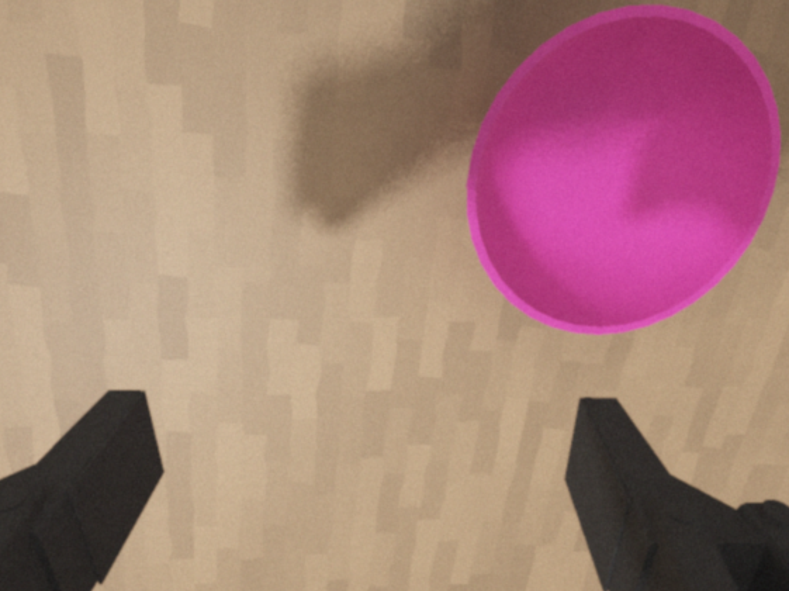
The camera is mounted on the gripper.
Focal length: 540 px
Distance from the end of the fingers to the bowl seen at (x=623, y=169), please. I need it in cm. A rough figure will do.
roughly 14cm

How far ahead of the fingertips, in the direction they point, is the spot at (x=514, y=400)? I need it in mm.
roughly 97mm

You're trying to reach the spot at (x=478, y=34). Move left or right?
right

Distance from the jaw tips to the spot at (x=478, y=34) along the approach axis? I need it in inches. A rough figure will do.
roughly 4in

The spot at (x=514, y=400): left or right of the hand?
right

